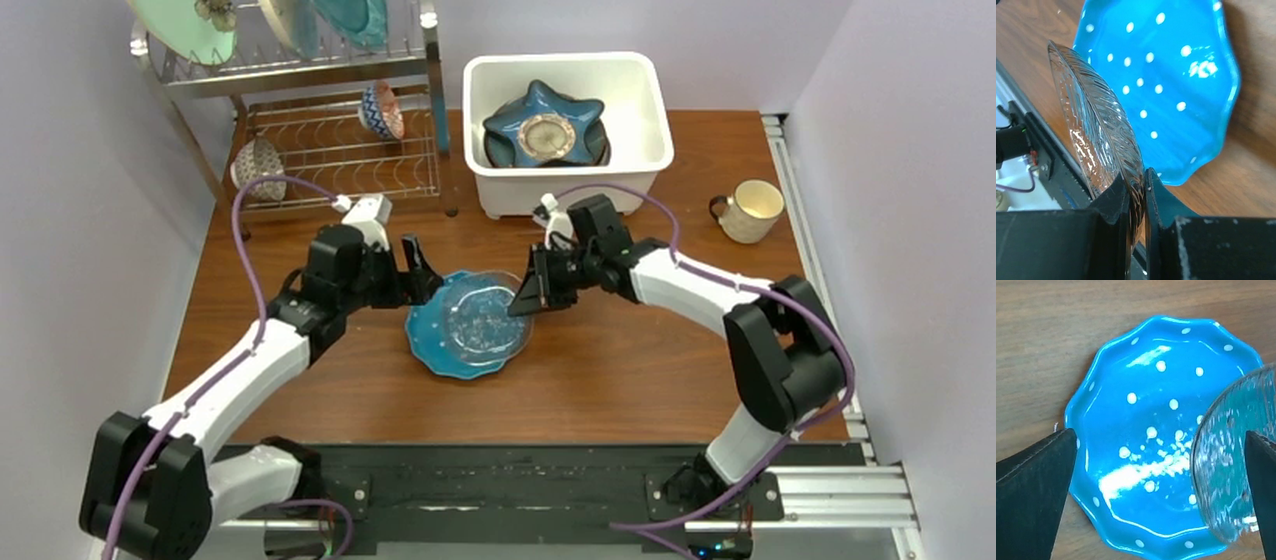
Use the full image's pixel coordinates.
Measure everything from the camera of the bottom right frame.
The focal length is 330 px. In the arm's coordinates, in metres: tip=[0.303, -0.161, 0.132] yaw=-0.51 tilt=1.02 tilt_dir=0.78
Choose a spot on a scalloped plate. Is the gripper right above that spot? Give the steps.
Scalloped plate: pixel (1147, 431)
Going straight down, the gripper lands at: (1104, 431)
Offset right in the image: about 0.034 m
Offset up in the image: about 0.000 m
Image right, in the arm's axes = (cos(yaw), sin(yaw)) = (cos(-0.51), sin(-0.51)) = (0.873, -0.488)
Image up, in the arm's axes = (-sin(yaw), cos(yaw)) = (0.488, 0.873)
Move = offset right * image right + offset up * image up = 0.034 * (0.873, -0.488) + 0.000 * (0.488, 0.873) = (0.030, -0.017) m
New position = tip + move = (0.303, -0.161) + (0.030, -0.017) = (0.333, -0.178) m
Distance to move = sqrt(0.030^2 + (-0.017)^2) = 0.034 m
Lined up (within 0.02 m)? 0.034 >= 0.02, so no
